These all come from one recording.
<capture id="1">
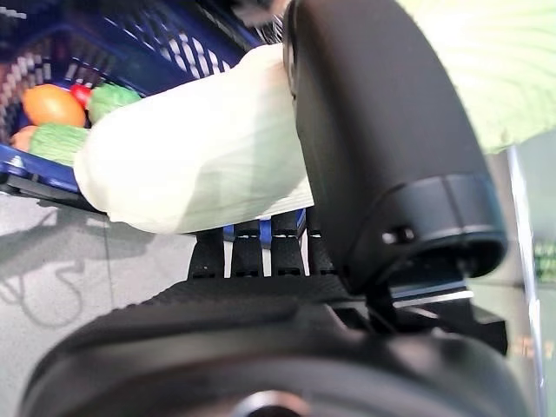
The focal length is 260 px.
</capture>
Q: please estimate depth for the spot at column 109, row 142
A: The depth is 11.5 centimetres.
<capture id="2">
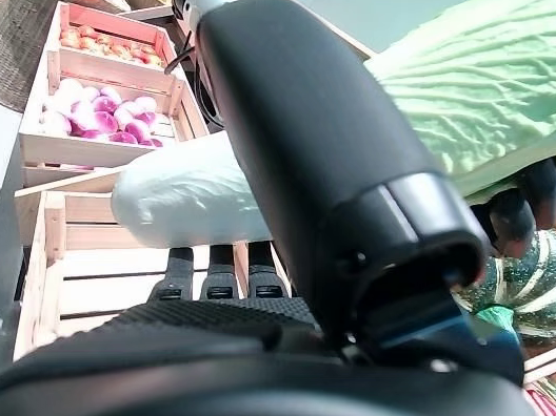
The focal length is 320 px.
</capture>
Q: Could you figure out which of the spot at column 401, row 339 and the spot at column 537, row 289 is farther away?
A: I'd go with the spot at column 537, row 289.
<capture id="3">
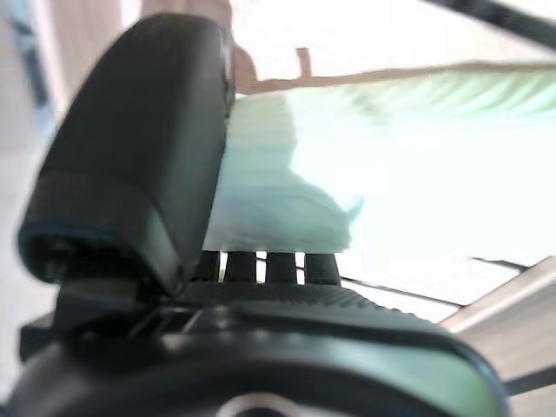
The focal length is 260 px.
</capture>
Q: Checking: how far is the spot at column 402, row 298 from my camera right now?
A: 28.0 centimetres from the camera.
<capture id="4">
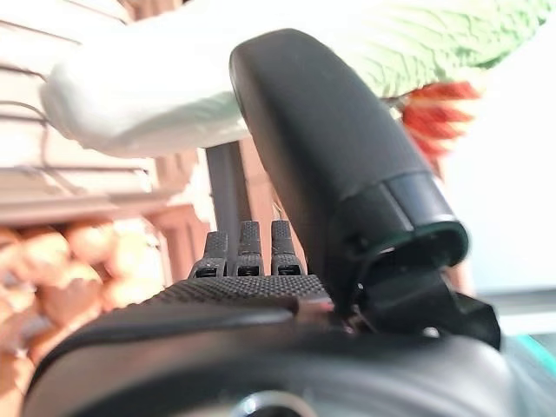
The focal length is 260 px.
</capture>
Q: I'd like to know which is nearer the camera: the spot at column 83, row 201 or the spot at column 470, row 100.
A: That would be the spot at column 83, row 201.
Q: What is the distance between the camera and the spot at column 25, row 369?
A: Looks like 30.1 centimetres.
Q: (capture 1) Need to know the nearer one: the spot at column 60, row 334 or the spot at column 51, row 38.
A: Pretty sure it's the spot at column 51, row 38.
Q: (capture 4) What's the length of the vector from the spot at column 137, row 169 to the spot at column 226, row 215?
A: It comes to 17.6 centimetres.
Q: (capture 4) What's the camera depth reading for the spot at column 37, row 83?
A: Looks like 39.3 centimetres.
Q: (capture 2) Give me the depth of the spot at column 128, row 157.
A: It's about 62.8 centimetres away.
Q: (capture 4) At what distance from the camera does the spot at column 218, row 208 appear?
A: 43.4 centimetres from the camera.
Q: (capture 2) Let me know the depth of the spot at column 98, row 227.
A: About 53.7 centimetres from the camera.
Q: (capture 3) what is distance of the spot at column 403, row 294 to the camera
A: The camera is 27.5 centimetres from the spot at column 403, row 294.
